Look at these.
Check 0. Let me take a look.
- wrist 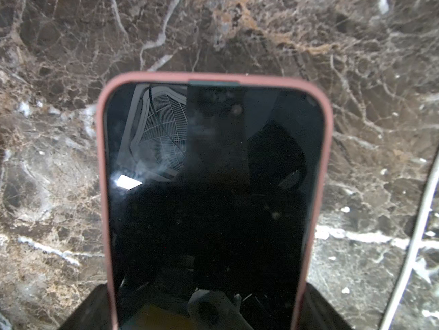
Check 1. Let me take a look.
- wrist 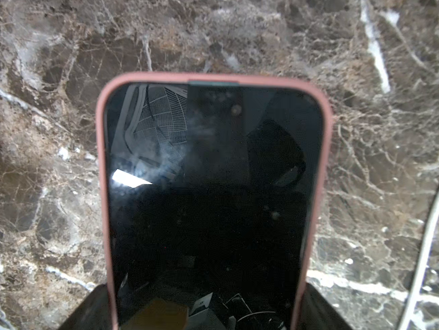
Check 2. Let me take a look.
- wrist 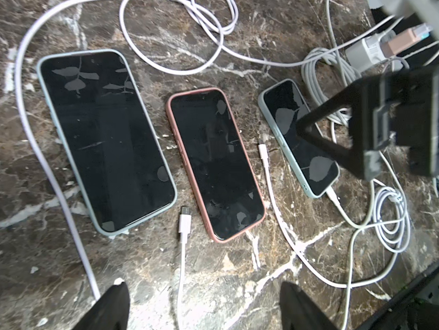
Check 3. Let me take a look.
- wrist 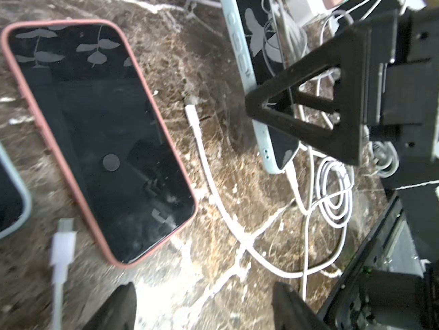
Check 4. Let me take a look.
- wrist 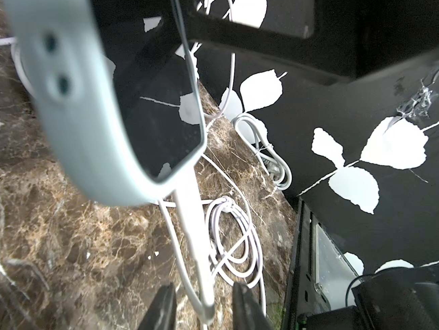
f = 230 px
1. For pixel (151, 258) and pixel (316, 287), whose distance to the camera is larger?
Pixel (316, 287).
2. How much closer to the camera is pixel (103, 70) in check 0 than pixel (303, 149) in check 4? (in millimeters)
381mm.
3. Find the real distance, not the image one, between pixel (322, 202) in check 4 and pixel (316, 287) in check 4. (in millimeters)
Approximately 238mm.
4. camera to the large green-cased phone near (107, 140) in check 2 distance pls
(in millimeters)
Approximately 192mm.
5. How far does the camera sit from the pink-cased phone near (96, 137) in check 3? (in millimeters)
Approximately 141mm.
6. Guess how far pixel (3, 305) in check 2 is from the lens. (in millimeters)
Approximately 141mm.
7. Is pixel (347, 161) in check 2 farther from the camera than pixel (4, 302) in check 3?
Yep.
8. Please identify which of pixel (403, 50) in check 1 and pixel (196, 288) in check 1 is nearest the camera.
Pixel (196, 288) in check 1.
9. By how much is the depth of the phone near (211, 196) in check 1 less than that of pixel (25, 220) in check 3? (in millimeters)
29mm.
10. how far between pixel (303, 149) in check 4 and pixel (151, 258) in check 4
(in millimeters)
Approximately 425mm.
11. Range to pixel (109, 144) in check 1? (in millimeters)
Approximately 80mm.
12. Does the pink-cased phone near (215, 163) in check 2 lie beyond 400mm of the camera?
Nope.
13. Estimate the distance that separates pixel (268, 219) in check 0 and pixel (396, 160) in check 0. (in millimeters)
Approximately 108mm.
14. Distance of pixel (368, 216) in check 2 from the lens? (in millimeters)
Approximately 364mm.
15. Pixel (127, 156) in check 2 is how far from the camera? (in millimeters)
Approximately 197mm.
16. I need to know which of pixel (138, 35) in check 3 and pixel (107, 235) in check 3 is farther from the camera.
Pixel (138, 35) in check 3.
